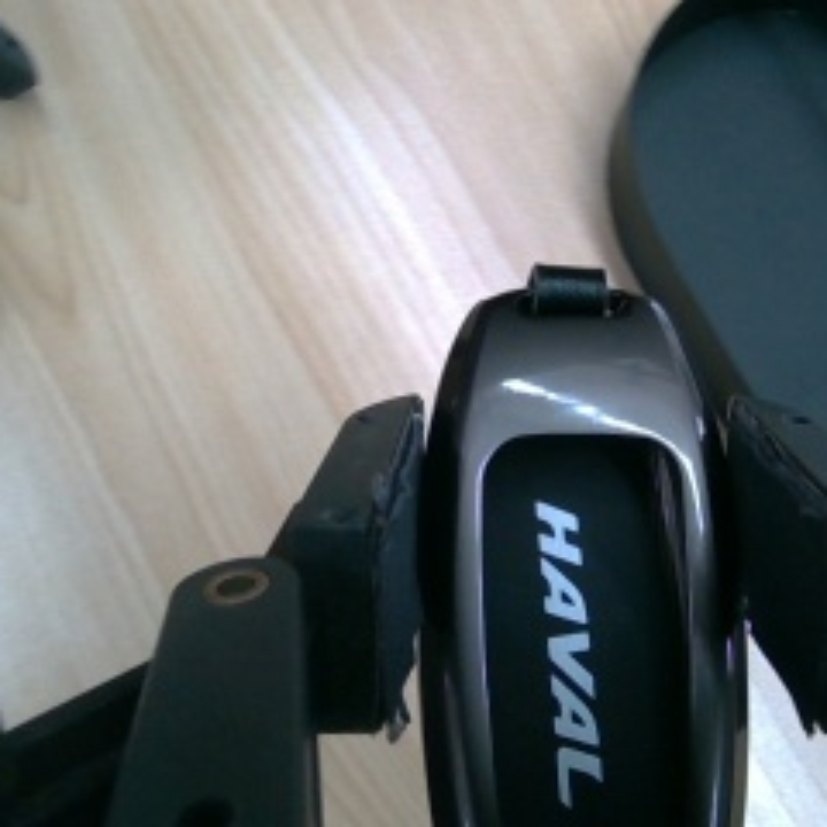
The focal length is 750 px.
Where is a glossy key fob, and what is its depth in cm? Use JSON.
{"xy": [580, 632], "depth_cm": 8.4}
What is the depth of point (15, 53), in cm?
22.2
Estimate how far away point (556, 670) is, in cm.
8.4
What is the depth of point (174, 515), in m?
0.219
